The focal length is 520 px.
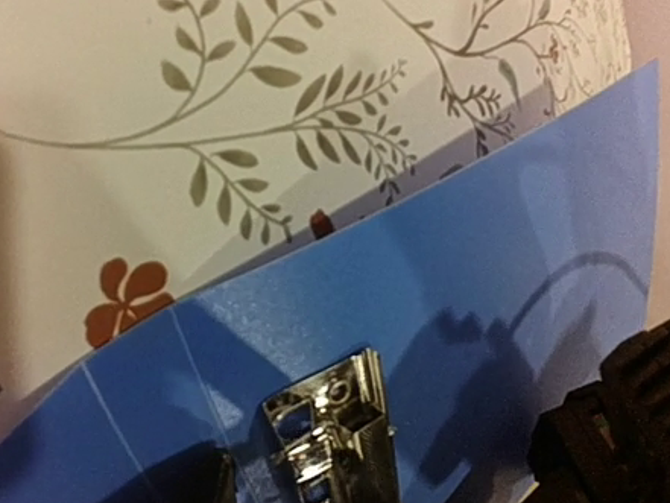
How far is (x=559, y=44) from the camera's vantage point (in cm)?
24.5

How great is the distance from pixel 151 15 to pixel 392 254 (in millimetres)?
74

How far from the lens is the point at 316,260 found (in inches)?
4.16

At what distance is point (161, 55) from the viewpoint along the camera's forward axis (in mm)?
79

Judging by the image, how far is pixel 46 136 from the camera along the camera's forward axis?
0.066 meters

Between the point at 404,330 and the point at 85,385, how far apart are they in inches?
3.08

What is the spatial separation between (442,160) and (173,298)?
3.78 inches

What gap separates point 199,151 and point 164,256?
1.9 centimetres

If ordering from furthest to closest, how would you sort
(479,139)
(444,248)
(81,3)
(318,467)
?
1. (479,139)
2. (444,248)
3. (318,467)
4. (81,3)

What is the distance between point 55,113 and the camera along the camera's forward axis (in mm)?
66

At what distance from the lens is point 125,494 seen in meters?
0.080

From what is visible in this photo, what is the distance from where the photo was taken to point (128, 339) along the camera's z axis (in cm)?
8.0

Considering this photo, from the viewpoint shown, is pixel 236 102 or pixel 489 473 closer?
pixel 236 102

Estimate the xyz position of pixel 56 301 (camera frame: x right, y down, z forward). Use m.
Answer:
(-0.042, 0.008, 0.070)

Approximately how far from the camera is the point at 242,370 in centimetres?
9.7

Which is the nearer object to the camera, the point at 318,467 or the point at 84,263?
the point at 84,263

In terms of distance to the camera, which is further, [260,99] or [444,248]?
[444,248]

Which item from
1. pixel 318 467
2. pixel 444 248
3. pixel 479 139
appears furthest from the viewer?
pixel 479 139

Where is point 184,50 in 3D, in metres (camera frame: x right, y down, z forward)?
(-0.026, -0.035, 0.082)

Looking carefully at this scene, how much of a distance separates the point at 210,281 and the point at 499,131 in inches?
5.30

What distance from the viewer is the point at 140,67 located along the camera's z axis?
0.249 feet

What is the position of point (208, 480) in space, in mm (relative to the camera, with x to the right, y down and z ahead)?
(-21, 40, 81)

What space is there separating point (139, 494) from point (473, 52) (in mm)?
161
